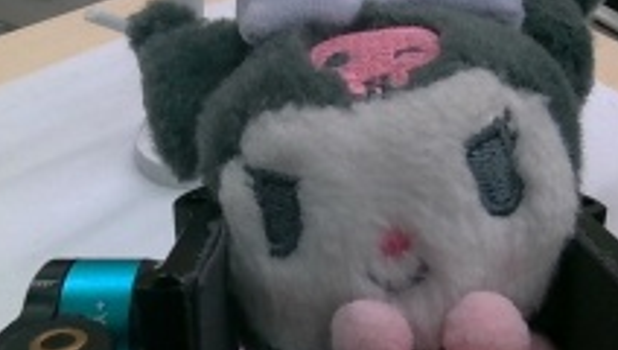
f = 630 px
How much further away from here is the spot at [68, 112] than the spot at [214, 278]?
About 32.1 cm
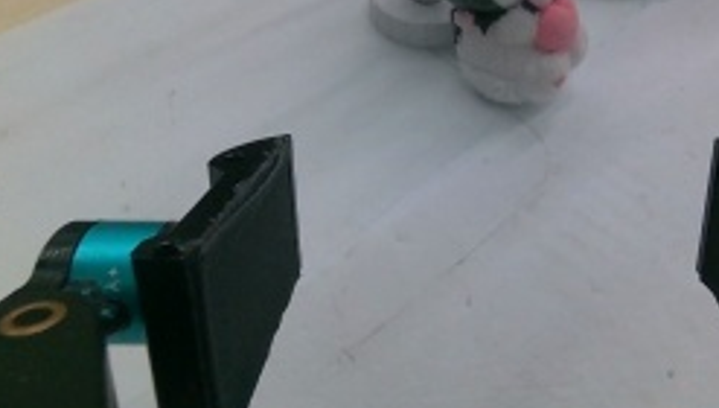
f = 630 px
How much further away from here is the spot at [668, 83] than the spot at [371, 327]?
About 5.7 cm
